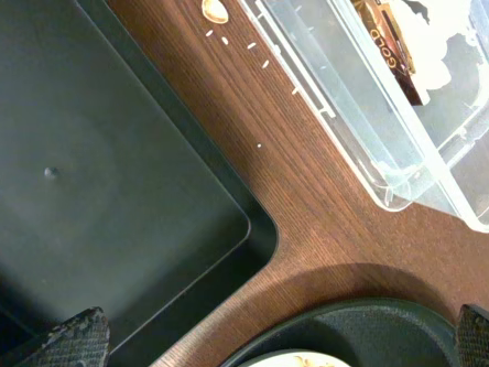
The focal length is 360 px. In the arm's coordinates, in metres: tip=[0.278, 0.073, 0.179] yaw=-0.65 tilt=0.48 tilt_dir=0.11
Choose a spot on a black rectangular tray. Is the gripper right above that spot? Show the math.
Black rectangular tray: pixel (99, 213)
Where the gripper would land: (196, 211)
Offset right in the image ≈ -0.066 m
Offset up in the image ≈ 0.003 m
Image right, in the arm's axes = (cos(yaw), sin(yaw)) = (cos(-0.65), sin(-0.65)) = (0.796, -0.605)
Image up, in the arm's axes = (-sin(yaw), cos(yaw)) = (0.605, 0.796)
Move = offset right · image right + offset up · image up = -0.066 · (0.796, -0.605) + 0.003 · (0.605, 0.796) = (-0.051, 0.042) m
New position = tip + move = (0.278, 0.073) + (-0.051, 0.042) = (0.227, 0.115) m
Distance to move = √((-0.051)² + 0.042²) = 0.066 m
Lined up (within 0.02 m)? 0.066 ≥ 0.02, so no
